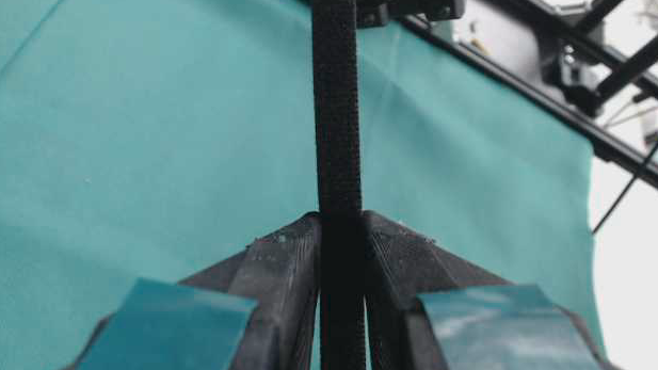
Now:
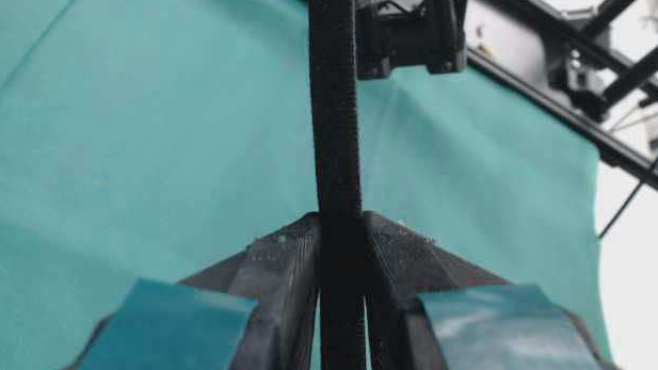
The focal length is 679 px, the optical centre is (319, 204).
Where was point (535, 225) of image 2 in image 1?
[529, 221]
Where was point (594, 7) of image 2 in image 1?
[588, 3]
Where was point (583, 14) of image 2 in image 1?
[577, 9]
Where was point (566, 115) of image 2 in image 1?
[560, 110]
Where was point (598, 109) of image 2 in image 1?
[592, 104]
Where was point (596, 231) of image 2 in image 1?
[590, 228]
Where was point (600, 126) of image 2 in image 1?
[594, 121]
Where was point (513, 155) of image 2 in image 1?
[507, 151]
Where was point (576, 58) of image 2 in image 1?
[569, 53]
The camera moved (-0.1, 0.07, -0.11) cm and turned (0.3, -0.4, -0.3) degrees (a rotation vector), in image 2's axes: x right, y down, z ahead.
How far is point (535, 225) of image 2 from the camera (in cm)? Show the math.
Same point in image 1: (529, 221)
Lens distortion: small
Without the rotation = (529, 221) rotated by (-0.3, 0.4, 0.3) degrees = (534, 226)
Shift in x = 534 - 535 = -1 px, too small to triangulate
Depth by eye ≈ 54.8 cm
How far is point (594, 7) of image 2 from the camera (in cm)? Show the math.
Same point in image 1: (588, 3)
Lens distortion: small
Without the rotation = (588, 3) rotated by (-0.3, 0.4, 0.3) degrees = (594, 8)
Shift in y = 8 - 7 = 1 px, too small to triangulate
Depth by eye ≈ 80.7 cm
